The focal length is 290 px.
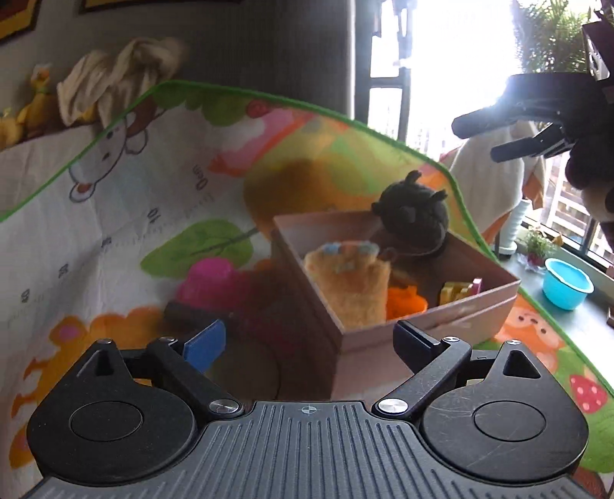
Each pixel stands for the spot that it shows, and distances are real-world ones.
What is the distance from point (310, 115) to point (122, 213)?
363mm

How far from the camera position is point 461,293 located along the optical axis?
23.7cm

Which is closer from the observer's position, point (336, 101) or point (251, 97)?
point (251, 97)

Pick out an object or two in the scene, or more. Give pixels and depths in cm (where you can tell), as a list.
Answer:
- black plush [415,214]: 27.8 cm
- pink plush [215,280]: 27.0 cm
- blue bowl [568,282]
- fuzzy tan plush [352,283]: 25.0 cm
- pink cardboard box [366,359]: 17.4 cm
- mat [115,230]: 41.3 cm

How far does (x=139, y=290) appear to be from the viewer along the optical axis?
0.278 metres

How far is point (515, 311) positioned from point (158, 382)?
36.3cm

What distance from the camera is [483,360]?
0.248 ft

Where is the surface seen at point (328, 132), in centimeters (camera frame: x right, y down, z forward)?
(3.0, -18.4, 41.3)

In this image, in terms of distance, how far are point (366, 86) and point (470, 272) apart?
0.954 m

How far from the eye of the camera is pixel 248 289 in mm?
299

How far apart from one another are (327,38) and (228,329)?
2.562 feet

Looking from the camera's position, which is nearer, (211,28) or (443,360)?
(443,360)

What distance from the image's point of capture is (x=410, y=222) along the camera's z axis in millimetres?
279

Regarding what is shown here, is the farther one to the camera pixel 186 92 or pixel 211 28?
pixel 211 28

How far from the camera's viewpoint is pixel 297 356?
0.732ft

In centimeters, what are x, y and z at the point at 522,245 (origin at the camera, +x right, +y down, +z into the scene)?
(144.4, -5.2, 155.2)

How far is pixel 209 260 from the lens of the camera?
0.291 meters

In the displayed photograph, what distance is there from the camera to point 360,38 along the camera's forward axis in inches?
33.05
